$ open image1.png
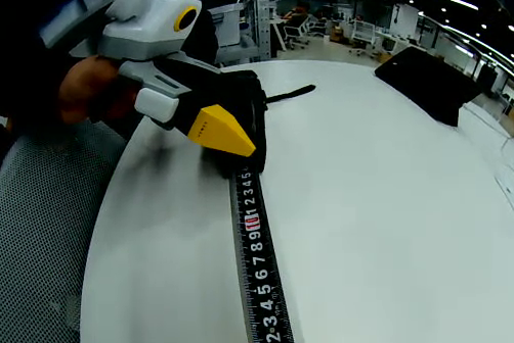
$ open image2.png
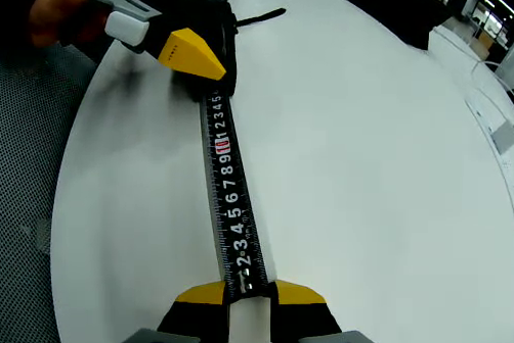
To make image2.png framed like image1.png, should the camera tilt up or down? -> up
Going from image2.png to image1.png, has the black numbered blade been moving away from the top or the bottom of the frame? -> the top
